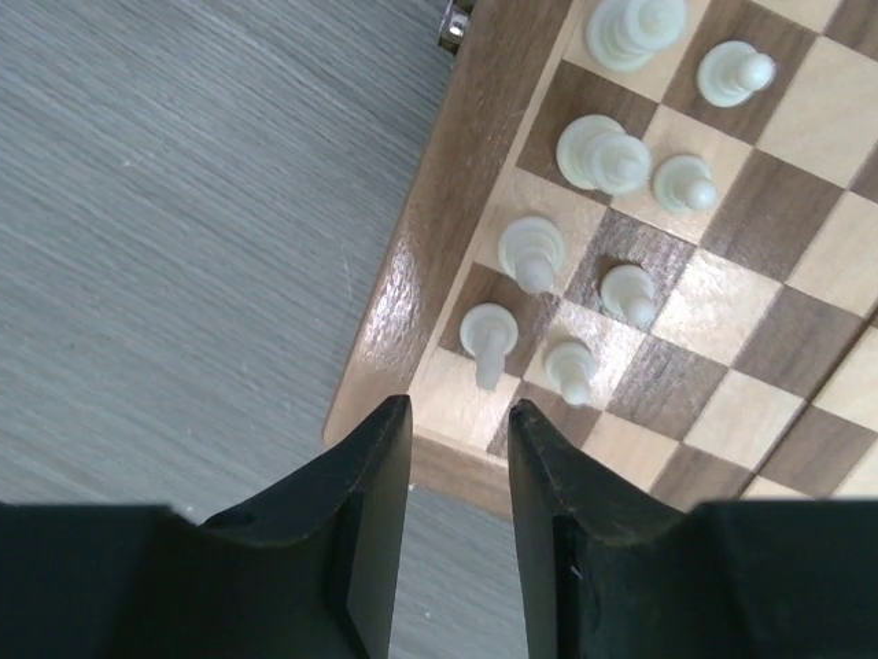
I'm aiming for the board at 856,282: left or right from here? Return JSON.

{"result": "right"}

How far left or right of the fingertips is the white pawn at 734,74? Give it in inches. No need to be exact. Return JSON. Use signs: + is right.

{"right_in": 3}

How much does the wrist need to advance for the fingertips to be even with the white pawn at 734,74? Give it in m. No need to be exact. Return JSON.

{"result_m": 0.06}

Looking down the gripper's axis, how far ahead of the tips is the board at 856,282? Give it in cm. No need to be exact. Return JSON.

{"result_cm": 4}

